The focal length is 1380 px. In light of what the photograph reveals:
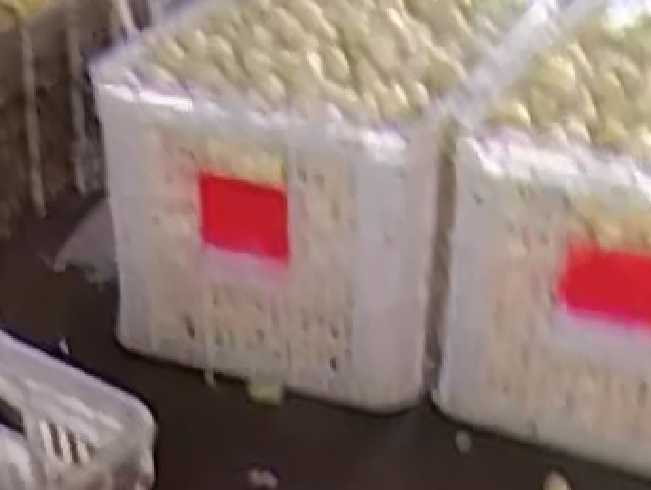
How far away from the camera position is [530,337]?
1.280 m

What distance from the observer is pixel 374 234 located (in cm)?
128.0

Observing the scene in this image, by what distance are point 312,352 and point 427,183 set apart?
0.710ft

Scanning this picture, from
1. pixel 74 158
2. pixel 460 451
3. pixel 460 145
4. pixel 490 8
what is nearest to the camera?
pixel 460 145

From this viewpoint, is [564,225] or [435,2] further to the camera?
[435,2]

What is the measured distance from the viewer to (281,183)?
4.258 feet

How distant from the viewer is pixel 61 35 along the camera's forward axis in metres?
1.541

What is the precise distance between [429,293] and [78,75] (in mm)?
573

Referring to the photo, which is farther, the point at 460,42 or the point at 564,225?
the point at 460,42

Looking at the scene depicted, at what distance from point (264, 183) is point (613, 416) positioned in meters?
0.395

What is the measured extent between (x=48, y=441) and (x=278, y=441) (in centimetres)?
45.3

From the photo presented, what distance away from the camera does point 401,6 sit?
1491mm

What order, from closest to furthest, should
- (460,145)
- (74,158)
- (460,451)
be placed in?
(460,145)
(460,451)
(74,158)

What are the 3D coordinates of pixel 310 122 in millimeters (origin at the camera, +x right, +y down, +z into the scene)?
(-14, -111, 1273)

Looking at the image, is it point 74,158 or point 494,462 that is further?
point 74,158

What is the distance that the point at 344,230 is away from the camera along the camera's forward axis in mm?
1279

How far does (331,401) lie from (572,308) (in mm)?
262

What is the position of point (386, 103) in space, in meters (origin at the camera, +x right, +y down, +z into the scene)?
(0.056, -0.130, 1.288)

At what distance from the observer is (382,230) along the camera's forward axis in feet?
4.189

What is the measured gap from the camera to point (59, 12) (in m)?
1.515

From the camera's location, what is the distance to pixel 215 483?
140.7 centimetres

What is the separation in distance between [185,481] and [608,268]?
1.607 feet

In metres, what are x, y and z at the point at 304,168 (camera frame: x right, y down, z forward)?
(-0.019, -0.070, 1.275)
